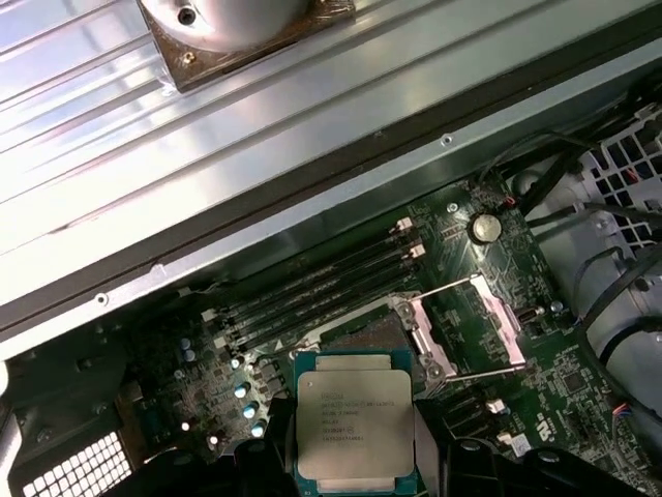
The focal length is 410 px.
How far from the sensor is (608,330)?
0.300 m

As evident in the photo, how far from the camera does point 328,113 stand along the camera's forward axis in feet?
1.072

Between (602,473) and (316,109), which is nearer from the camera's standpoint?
(602,473)

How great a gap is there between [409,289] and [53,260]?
28.0cm

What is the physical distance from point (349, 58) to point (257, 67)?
0.076m

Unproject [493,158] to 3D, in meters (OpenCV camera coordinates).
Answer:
(0.107, -0.062, 0.267)

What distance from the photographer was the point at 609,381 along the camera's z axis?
0.277m

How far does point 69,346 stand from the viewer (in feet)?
0.662

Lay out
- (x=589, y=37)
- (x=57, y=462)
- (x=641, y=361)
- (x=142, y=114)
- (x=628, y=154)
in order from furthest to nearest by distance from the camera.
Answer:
(x=142, y=114), (x=641, y=361), (x=628, y=154), (x=57, y=462), (x=589, y=37)

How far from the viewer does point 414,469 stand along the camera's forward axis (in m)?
0.145

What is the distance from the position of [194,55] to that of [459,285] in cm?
27.3

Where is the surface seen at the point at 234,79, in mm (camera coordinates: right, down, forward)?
(-79, -143, 333)

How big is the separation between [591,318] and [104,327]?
292mm

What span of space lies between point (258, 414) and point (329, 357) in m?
0.159

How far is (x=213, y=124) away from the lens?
1.083 feet

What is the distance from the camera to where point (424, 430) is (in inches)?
4.98

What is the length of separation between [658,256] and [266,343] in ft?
0.795

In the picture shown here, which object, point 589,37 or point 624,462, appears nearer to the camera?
point 589,37

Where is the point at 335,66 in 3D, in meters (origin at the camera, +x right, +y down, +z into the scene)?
(0.004, -0.152, 0.330)

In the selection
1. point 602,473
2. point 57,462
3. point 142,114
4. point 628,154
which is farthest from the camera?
point 142,114

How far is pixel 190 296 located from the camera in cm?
26.9

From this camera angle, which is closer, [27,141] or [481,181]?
[481,181]

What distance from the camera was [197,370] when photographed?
29.1cm
